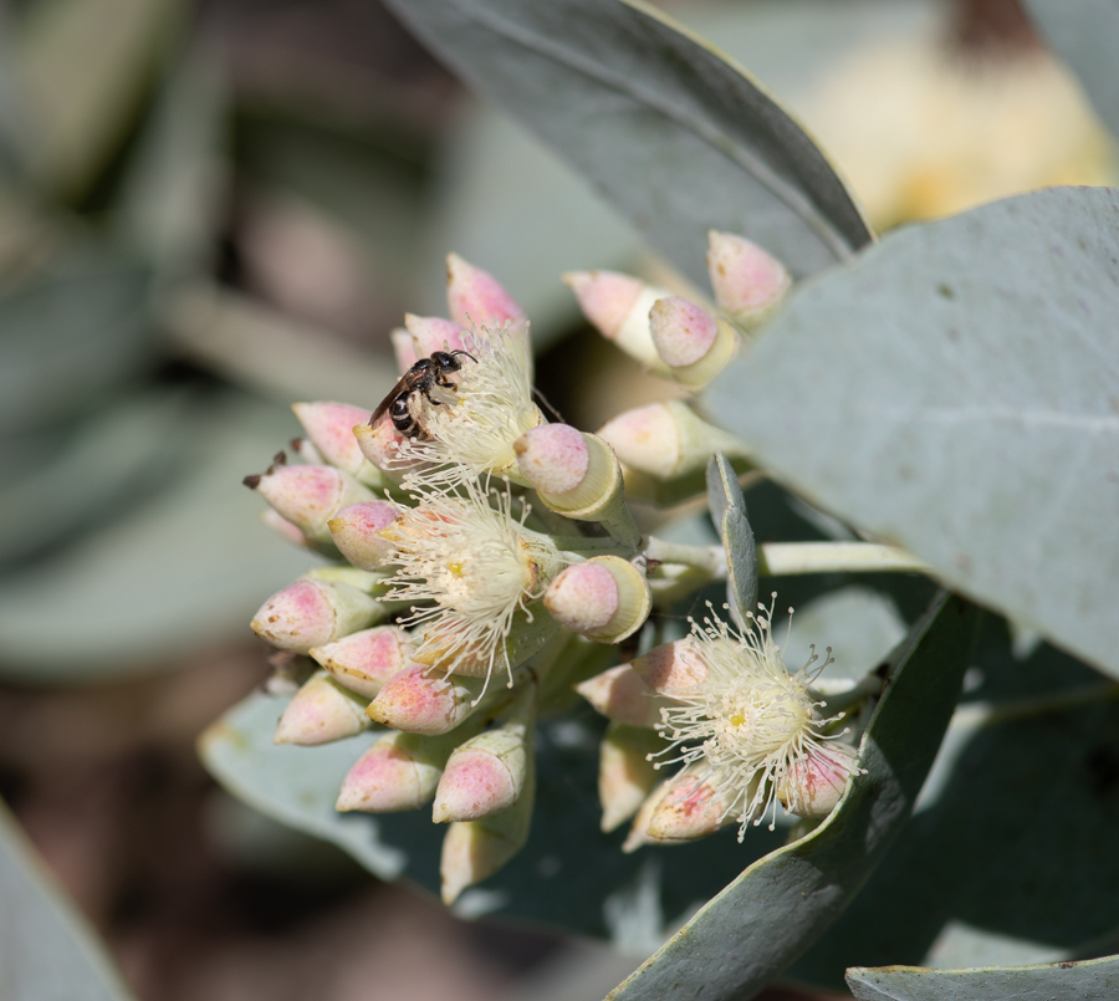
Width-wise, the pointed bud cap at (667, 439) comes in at 0.006 metres.
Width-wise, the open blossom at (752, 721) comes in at 0.015 metres.
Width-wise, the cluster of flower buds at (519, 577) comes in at 0.033 metres.
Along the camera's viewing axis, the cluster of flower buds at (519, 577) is 0.116 metres out.
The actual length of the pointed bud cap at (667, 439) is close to 0.011 metres.
